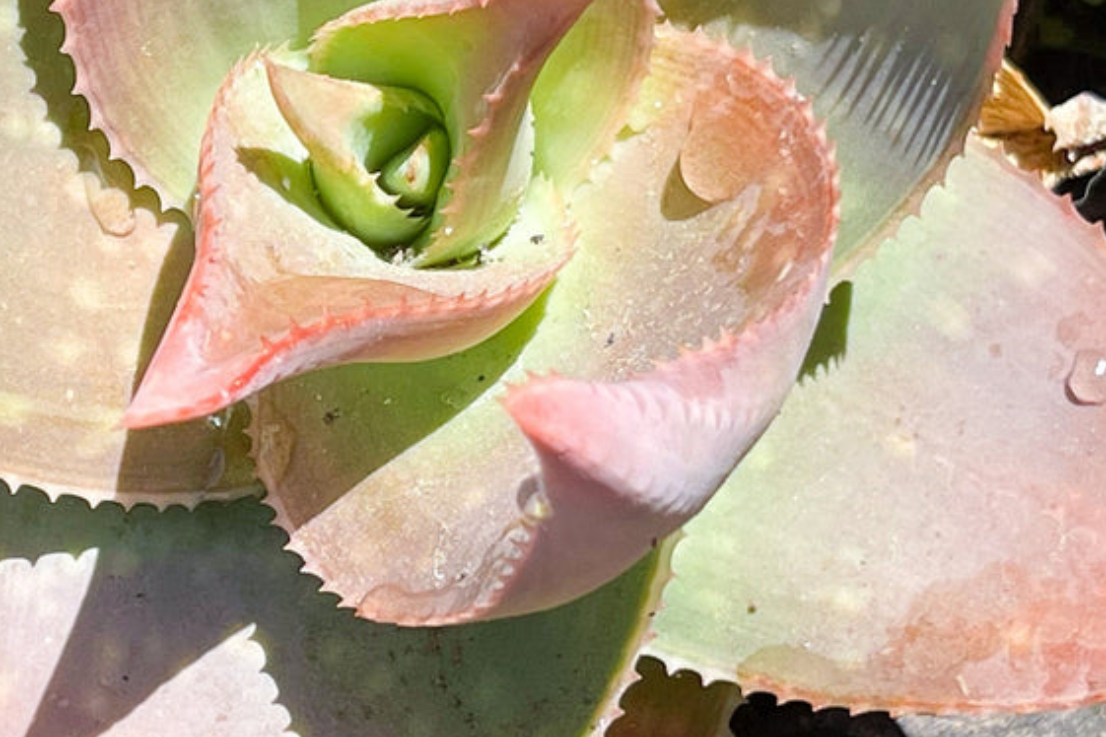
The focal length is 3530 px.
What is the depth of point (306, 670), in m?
0.45
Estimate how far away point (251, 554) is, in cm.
45.1
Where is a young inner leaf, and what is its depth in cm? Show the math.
Position in the image: (367, 148)
Edges: (275, 62), (426, 229)
Size in pixels = sqrt((426 - 275)**2 + (229 - 62)**2) = 225 px
True size ~ 2.8 cm
Depth = focal length * true size / size in pixels = 3530 * 2.8 / 225 = 43.9 cm
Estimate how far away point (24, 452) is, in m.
0.44
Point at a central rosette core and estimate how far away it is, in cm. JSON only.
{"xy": [375, 192], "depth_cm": 44.0}
